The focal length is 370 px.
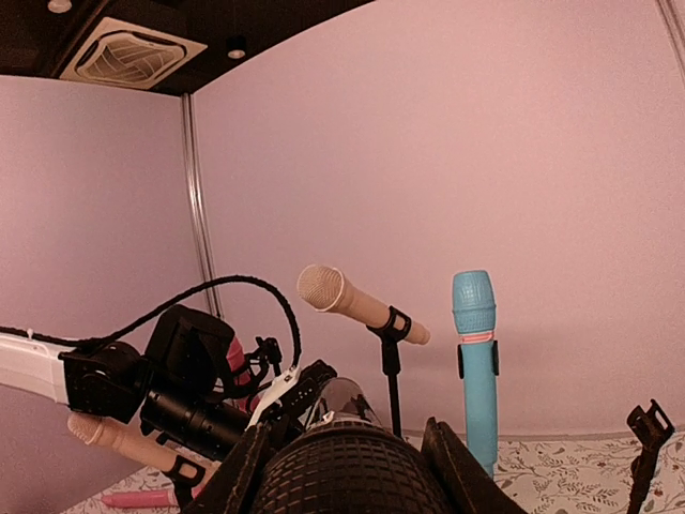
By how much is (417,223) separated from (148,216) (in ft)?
2.197

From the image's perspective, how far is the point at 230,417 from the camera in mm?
303

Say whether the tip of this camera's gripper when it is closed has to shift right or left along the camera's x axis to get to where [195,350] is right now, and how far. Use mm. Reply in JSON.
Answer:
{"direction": "left", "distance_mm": 131}

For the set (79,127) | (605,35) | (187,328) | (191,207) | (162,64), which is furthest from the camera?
(162,64)

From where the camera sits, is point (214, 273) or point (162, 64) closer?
point (214, 273)

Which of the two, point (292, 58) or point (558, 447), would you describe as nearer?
point (558, 447)

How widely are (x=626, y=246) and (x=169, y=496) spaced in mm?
942

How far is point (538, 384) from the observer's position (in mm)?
613

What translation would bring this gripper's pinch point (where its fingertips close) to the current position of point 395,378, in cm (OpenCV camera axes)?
(6.8, 11.3, 37.3)

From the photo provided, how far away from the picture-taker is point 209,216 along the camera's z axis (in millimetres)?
976

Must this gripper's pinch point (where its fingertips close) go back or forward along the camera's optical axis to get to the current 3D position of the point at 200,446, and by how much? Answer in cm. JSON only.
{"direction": "forward", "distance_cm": 19.3}

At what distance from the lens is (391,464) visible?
0.072 meters

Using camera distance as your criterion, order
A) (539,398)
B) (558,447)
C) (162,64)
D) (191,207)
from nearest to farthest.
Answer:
(558,447) < (539,398) < (191,207) < (162,64)

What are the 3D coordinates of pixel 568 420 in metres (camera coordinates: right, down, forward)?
(0.453, 0.332, 0.586)

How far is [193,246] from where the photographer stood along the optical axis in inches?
38.42

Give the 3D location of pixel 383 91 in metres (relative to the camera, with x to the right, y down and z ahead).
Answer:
(0.080, -0.330, 0.686)

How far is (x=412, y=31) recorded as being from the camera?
633 millimetres

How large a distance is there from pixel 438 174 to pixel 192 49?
2.650 metres

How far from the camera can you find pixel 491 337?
1.083 feet

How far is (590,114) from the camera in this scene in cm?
50.5

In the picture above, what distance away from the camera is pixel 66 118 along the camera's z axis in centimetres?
64.6

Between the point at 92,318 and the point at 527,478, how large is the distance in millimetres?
942

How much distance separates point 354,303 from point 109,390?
0.269 metres

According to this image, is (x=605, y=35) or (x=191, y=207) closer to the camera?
(x=605, y=35)

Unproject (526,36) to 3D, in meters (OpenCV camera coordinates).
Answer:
(0.336, -0.402, 0.533)

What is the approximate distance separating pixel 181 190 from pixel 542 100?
0.912 metres

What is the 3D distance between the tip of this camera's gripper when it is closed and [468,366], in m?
0.272
